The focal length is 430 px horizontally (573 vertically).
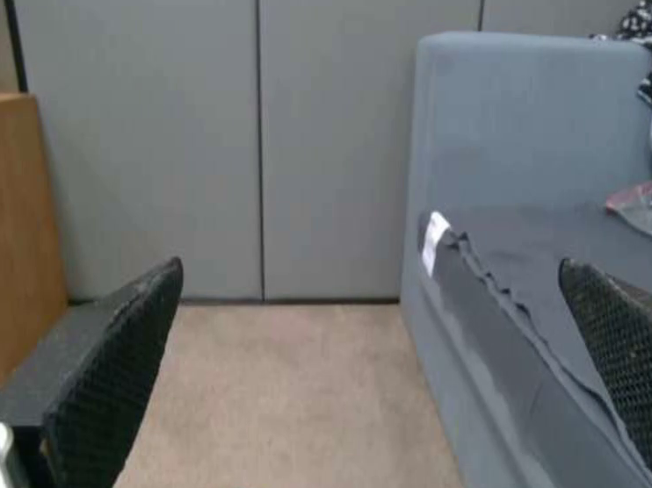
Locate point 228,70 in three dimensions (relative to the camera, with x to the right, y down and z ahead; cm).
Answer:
(-26.6, -35.2, 117.0)

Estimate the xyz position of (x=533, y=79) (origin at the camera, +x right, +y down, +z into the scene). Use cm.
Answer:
(50.2, -29.9, 103.0)

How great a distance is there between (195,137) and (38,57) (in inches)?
16.28

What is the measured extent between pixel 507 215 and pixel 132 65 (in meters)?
0.991

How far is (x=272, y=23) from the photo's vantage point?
114.1 centimetres

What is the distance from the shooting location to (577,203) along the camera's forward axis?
42.90 inches

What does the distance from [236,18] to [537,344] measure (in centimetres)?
95.1

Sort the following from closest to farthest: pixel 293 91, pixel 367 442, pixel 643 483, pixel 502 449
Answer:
pixel 643 483
pixel 502 449
pixel 367 442
pixel 293 91

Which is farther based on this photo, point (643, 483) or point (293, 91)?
point (293, 91)

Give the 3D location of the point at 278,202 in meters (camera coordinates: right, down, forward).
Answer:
(-0.146, -0.093, 1.294)

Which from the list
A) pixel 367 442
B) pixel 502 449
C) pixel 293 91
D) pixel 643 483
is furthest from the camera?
pixel 293 91

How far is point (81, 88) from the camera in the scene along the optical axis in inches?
45.32

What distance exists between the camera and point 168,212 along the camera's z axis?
1277mm

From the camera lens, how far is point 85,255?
1.294m

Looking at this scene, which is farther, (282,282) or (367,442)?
(282,282)

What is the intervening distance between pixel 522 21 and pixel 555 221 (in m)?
0.483

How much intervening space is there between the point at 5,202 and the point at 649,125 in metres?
1.572

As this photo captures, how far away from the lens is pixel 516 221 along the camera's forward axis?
3.003ft

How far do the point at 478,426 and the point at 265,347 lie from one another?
634 millimetres

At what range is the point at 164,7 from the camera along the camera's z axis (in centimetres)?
111.1

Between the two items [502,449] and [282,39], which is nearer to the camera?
[502,449]

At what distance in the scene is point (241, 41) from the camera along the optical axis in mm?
1149

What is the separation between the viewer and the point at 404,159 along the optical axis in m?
1.279
